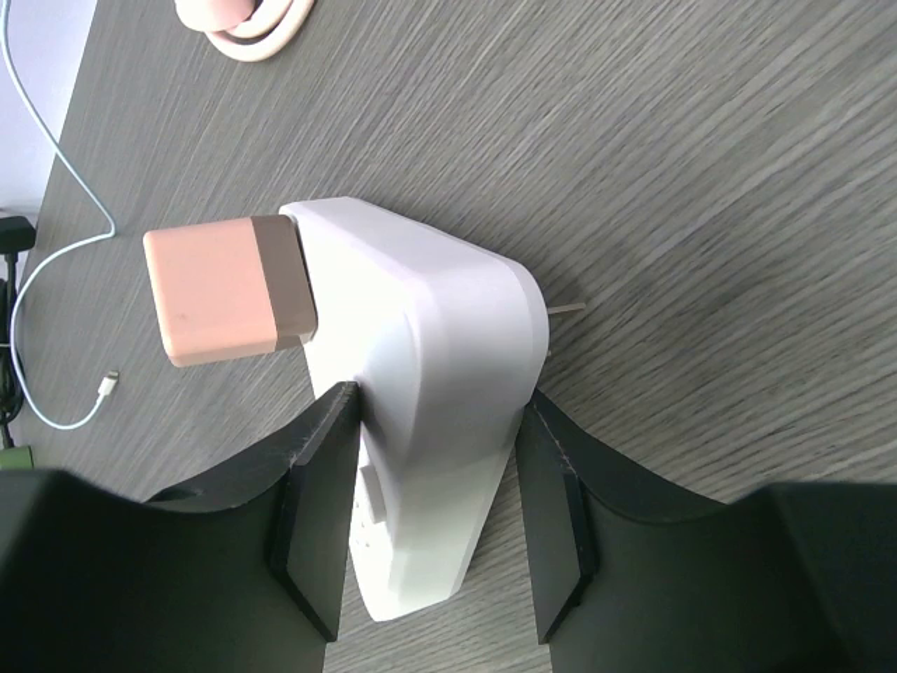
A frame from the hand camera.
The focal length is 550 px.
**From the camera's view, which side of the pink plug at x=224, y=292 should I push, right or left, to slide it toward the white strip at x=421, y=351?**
left

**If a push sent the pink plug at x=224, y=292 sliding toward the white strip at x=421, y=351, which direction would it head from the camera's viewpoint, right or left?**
right

